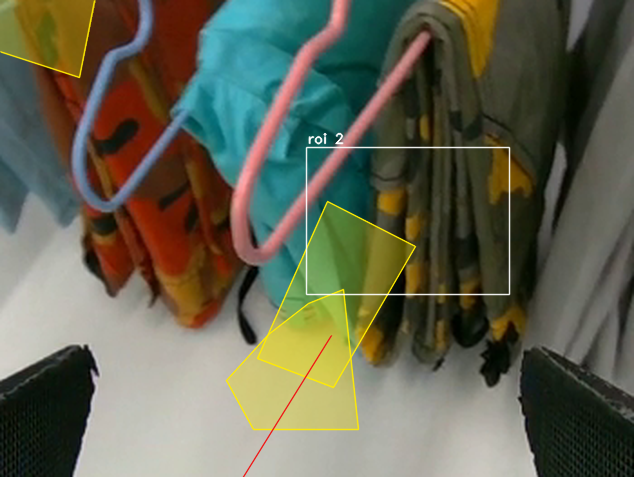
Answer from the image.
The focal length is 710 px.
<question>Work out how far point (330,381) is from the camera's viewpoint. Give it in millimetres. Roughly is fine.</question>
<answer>534 millimeters</answer>
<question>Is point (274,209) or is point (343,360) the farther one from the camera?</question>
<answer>point (343,360)</answer>
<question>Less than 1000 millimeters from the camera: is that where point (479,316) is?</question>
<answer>yes</answer>
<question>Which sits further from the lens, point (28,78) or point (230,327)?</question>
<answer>point (230,327)</answer>
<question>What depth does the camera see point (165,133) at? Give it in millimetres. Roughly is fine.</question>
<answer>423 millimeters</answer>
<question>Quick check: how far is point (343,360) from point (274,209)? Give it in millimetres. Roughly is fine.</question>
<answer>222 millimeters</answer>
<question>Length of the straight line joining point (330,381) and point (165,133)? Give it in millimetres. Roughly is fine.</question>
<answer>227 millimeters</answer>
